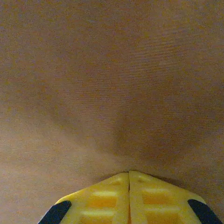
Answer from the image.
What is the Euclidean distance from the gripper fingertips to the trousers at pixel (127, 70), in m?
Measured at the fingertips, my distance to the trousers at pixel (127, 70) is 0.057 m.

